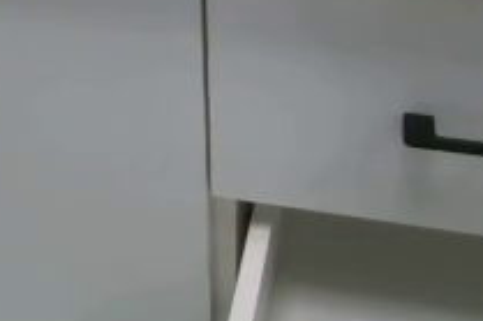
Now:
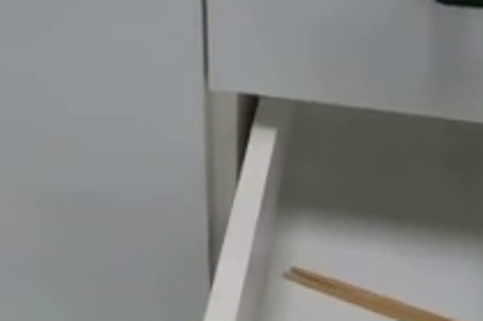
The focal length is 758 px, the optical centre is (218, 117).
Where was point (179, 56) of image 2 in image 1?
[185, 172]
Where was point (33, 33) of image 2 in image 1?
[57, 149]
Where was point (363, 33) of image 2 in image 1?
[345, 160]
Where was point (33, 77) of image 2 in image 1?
[56, 183]
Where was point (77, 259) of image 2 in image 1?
out of view
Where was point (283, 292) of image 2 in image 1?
out of view
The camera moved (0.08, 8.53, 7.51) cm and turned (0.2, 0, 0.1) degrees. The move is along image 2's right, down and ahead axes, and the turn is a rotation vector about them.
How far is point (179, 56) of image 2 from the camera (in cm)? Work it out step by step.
In image 1: (185, 172)
Lens distortion: small
Corrected for the turn = (185, 172) rotated by (-0.2, 0, -0.1) degrees = (185, 175)
Parallax in y = 175 - 56 = 119 px
Pixels from centre = 175 - 117 = 58 px
Depth = (focal length * move down - pixels from centre * move ahead) / parallax = (758 * 8.53 - 58 * 7.51) / 119 = (6465.74 - 435.58) / 119 = 6030.16 / 119 = 50.7 cm
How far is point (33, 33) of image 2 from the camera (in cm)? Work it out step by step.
In image 1: (57, 149)
Lens distortion: small
Corrected for the turn = (57, 149) rotated by (-0.2, 0, -0.1) degrees = (57, 152)
Parallax in y = 152 - 33 = 119 px
Pixels from centre = 152 - 117 = 35 px
Depth = (focal length * move down - pixels from centre * move ahead) / parallax = (758 * 8.53 - 35 * 7.51) / 119 = (6465.74 - 262.85) / 119 = 6202.89 / 119 = 52.1 cm
